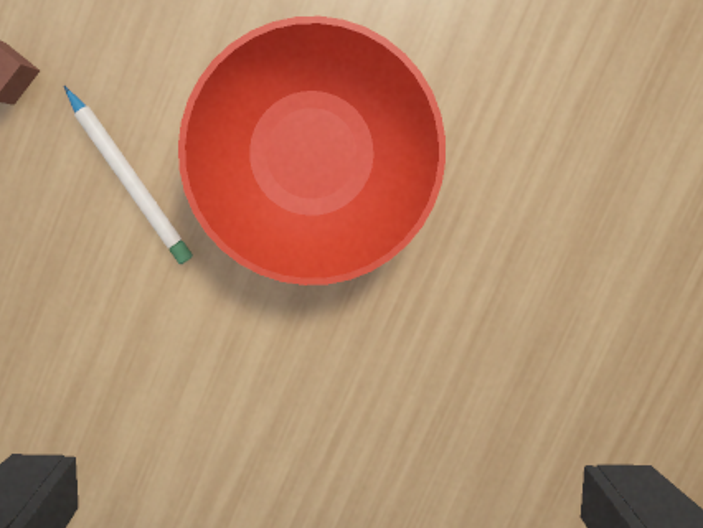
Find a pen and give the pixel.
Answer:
[129, 179]

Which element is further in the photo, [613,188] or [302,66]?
[613,188]

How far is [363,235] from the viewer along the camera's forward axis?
11.72 inches

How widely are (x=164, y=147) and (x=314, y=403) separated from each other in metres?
0.150

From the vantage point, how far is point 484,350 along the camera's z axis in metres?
0.333

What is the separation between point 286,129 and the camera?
303mm

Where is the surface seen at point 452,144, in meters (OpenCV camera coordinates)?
(0.050, -0.059, 0.314)

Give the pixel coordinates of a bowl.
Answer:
[312, 150]

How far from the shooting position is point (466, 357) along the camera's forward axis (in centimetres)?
33.3

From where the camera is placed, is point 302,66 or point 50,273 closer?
point 302,66

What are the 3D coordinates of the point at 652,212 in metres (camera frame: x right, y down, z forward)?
(0.150, -0.026, 0.327)

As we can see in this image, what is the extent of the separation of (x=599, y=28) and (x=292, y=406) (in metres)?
0.242

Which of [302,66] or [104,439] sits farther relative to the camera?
[104,439]

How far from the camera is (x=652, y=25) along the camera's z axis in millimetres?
311

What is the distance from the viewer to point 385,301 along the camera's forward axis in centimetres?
32.5

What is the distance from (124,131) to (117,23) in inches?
2.04

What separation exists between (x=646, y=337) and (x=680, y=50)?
0.471ft

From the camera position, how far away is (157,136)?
30.4cm

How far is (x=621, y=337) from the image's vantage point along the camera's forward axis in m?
0.336
